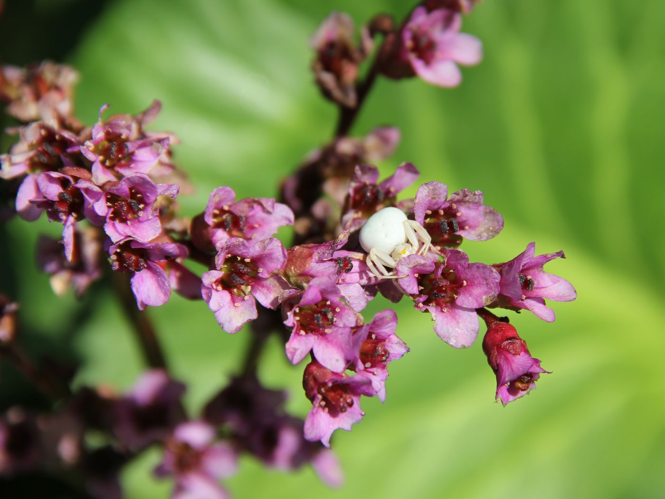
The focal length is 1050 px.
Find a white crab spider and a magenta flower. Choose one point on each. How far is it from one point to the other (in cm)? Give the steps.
White crab spider: pixel (392, 241), depth ~ 15.1 cm
Magenta flower: pixel (450, 292), depth ~ 15.4 cm
Difference across the image ~ 1.2 cm
Depth difference = 15.4 - 15.1 = 0.3 cm
Distance = sqrt(difference across the image**2 + depth difference**2) = sqrt(1.2**2 + 0.3**2) = 1.2 cm
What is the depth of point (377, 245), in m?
0.151
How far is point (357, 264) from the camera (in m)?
0.153
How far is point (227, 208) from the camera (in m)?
0.163
